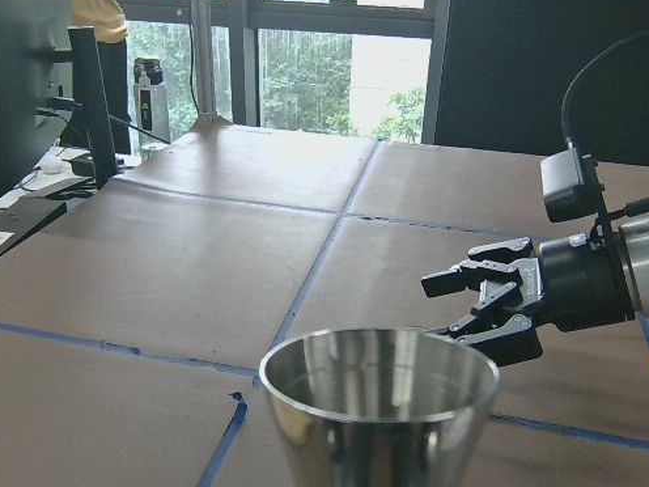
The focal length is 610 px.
In this picture, how far from the camera is the surface at (85, 456), in m? No need to be exact. Answer: Close to 0.50 metres.
What is the distance between the camera and the surface at (11, 121), in m? No need to be exact. Answer: Roughly 0.88 metres from the viewpoint.
From the surface at (288, 266), how far is the surface at (85, 456), in m? No need to be exact. Answer: 0.36 metres
From this vantage point, how far off is the surface at (56, 197), in m? No need to be exact. Answer: 1.11 metres.
hey which is further back, the surface at (115, 292) or the surface at (592, 423) Answer: That would be the surface at (115, 292).
